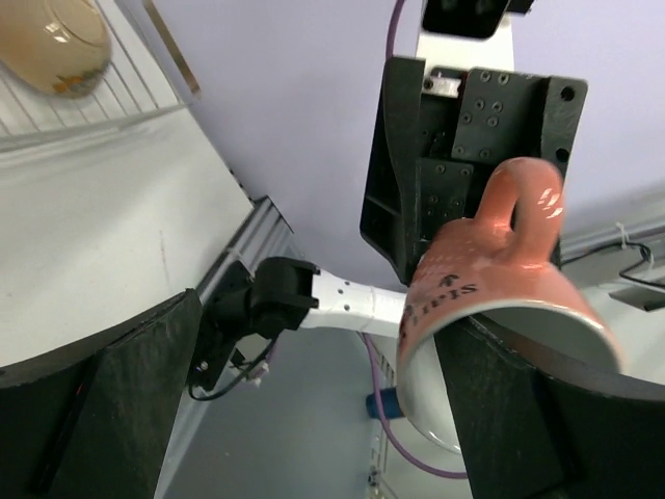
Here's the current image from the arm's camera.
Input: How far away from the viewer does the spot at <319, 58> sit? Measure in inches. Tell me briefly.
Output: 24.0 inches from the camera.
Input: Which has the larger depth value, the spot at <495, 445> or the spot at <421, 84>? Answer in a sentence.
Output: The more distant is the spot at <421, 84>.
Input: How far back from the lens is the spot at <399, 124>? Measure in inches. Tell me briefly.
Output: Somewhere near 8.1 inches.
